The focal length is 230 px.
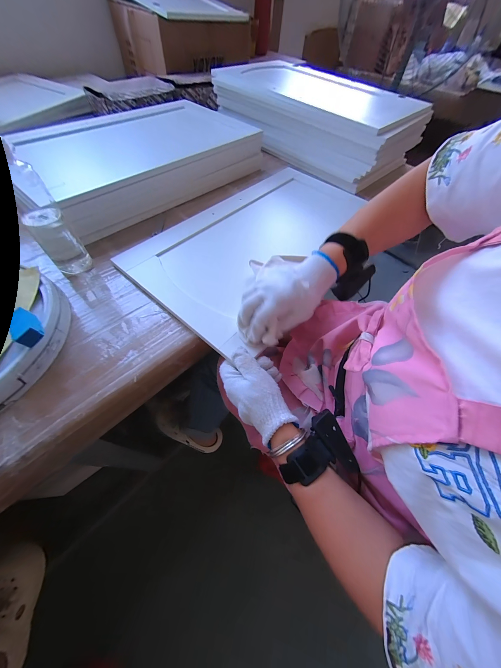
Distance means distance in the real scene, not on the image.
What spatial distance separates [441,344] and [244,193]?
57.5cm

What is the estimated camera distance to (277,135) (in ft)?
2.311

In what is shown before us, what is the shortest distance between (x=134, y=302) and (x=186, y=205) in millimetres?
319

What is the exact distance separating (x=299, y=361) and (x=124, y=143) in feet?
2.505

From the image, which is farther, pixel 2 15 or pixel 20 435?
pixel 2 15

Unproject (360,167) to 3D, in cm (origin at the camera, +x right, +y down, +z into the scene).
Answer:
(28.7, -43.6, 59.5)

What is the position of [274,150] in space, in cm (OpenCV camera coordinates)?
(7.8, -60.2, 74.8)

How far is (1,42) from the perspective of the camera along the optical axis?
82.8 centimetres

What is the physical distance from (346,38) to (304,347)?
207.0 cm

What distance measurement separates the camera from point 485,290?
17.4cm

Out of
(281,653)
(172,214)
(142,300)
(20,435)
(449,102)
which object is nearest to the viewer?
(20,435)

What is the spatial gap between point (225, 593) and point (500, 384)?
123.1cm

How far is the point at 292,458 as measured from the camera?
26.1 cm

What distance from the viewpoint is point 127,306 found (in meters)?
0.393

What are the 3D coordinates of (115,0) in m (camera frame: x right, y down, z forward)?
(-0.473, -1.172, 0.800)

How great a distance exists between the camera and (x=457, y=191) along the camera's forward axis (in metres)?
0.248

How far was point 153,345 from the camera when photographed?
1.160 feet

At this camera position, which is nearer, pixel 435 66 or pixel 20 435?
pixel 20 435

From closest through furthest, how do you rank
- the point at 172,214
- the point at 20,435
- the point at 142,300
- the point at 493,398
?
the point at 493,398 → the point at 20,435 → the point at 142,300 → the point at 172,214

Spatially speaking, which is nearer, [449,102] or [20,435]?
[20,435]

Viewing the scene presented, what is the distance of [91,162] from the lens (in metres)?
0.623

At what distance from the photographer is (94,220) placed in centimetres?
44.4

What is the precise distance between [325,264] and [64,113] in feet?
3.136
